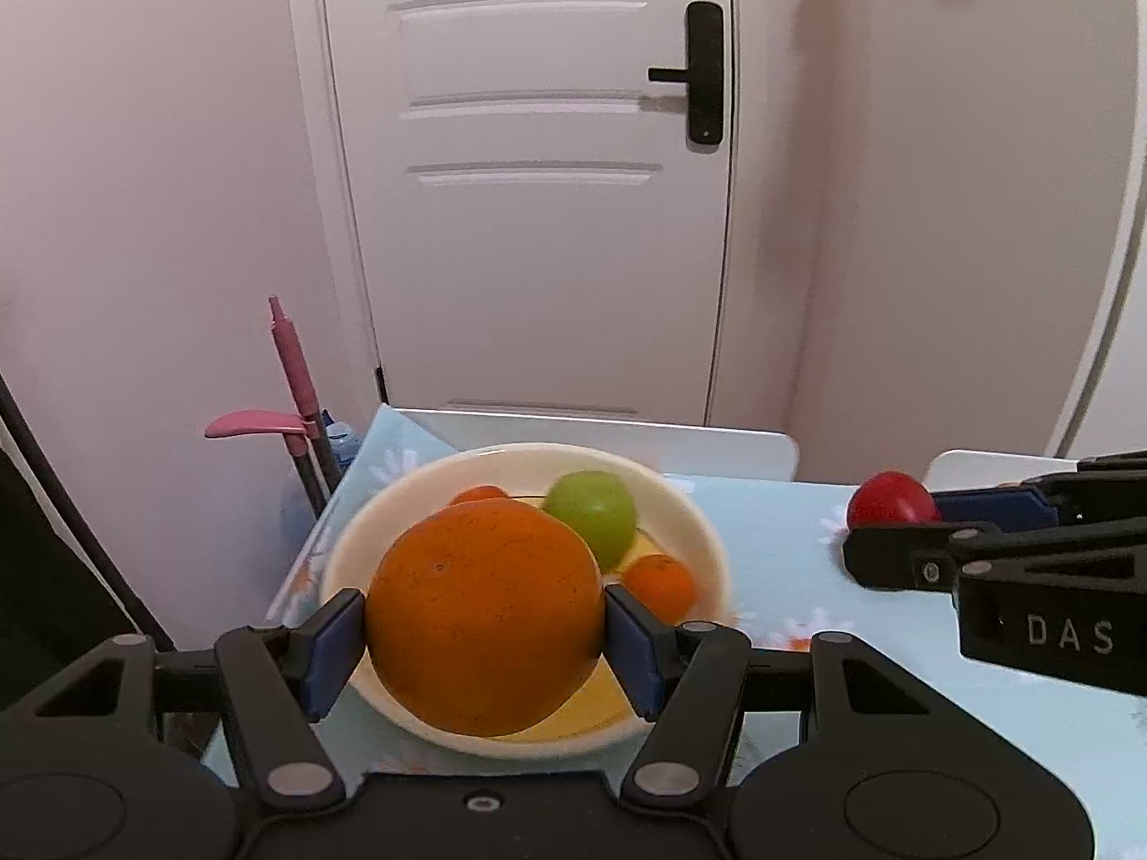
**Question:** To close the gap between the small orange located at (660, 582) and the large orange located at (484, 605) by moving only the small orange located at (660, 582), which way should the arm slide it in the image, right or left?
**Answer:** left

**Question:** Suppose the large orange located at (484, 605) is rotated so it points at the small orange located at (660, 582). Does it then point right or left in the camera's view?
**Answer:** right

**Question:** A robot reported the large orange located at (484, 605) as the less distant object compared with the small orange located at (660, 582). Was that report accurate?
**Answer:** yes

